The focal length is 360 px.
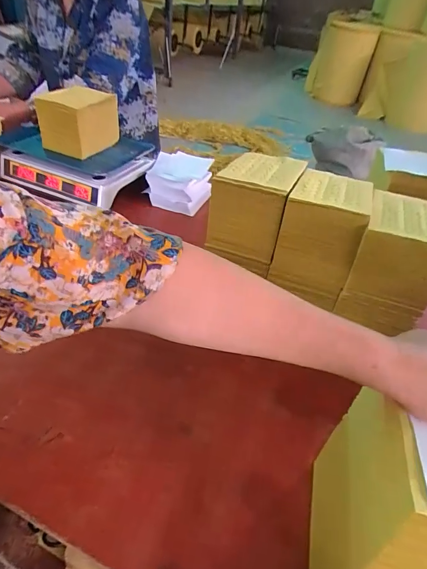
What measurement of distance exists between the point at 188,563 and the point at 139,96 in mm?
1220

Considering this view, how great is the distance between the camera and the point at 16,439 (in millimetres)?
441

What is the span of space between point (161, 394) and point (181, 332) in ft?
0.830

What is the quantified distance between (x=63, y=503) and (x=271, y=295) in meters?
0.326

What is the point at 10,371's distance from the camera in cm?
50.1

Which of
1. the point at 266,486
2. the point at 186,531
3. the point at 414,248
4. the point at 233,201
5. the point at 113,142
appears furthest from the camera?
the point at 113,142

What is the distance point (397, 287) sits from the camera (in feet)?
1.721

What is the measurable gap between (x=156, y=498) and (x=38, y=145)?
0.829m

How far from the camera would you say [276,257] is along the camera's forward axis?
590 millimetres

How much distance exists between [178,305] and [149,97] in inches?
44.10

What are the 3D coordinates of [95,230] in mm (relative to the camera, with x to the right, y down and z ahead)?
(-89, -41, 273)

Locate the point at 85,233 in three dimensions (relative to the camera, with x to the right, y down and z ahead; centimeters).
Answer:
(-9.5, -3.8, 26.8)

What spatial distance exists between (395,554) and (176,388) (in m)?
0.344

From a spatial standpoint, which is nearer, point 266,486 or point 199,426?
point 266,486

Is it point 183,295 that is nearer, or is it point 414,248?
point 183,295

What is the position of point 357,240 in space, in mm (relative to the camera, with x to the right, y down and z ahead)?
(208, -64, 523)

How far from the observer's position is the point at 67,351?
0.550 m

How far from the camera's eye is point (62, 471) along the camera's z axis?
418 mm

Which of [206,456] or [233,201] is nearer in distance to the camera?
[206,456]

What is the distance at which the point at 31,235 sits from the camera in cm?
23.6

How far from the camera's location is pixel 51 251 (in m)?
0.243

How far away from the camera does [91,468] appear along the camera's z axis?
1.396 ft

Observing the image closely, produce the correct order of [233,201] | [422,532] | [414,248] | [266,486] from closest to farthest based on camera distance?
[422,532], [266,486], [414,248], [233,201]
